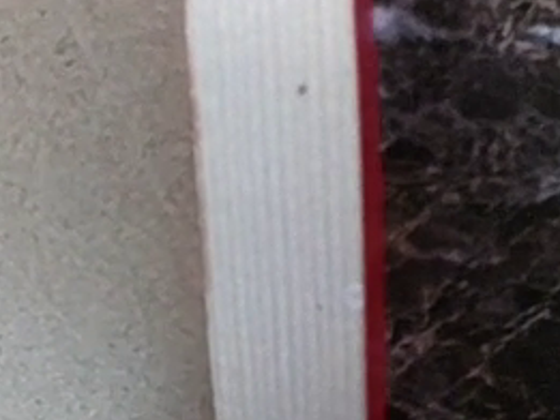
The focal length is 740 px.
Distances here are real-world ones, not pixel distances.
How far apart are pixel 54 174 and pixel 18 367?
0.03m

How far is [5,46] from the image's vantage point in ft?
0.29

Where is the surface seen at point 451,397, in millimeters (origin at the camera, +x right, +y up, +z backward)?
(21, -23, -87)

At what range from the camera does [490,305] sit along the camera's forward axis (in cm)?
8.4

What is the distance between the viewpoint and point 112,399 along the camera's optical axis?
0.10 meters

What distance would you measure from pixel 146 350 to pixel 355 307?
0.03 metres

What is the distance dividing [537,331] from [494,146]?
0.02 m

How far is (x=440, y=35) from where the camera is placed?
0.08m

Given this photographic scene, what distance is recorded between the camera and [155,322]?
0.09 meters

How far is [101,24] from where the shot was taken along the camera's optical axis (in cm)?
8.7

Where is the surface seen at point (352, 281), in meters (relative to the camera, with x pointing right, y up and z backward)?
(0.008, -0.008, -0.077)

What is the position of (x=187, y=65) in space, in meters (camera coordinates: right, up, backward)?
(-0.011, 0.017, -0.086)

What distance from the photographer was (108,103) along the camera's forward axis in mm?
88

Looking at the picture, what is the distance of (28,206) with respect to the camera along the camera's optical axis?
0.304 feet

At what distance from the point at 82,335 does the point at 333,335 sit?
36 millimetres

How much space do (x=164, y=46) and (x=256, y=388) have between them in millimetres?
42

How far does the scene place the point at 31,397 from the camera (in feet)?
0.32
